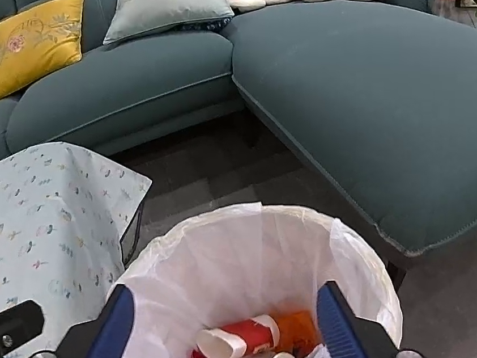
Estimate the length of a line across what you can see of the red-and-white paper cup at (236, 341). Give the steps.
Physical size ≈ 10.1 cm
Opposite edges: (200, 351), (279, 330)
Size in pixels = √((279 − 200)² + (351 − 330)²) = 82 px
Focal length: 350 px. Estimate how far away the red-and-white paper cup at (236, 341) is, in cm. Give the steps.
Depth = focal length × physical size ÷ size in pixels = 350 × 10.1 ÷ 82 = 43.1 cm
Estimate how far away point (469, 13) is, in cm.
130.4
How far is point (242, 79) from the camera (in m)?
0.86
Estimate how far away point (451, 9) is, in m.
1.37
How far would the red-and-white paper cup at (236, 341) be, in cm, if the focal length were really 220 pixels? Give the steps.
Depth = focal length × physical size ÷ size in pixels = 220 × 10.1 ÷ 82 = 27.1 cm
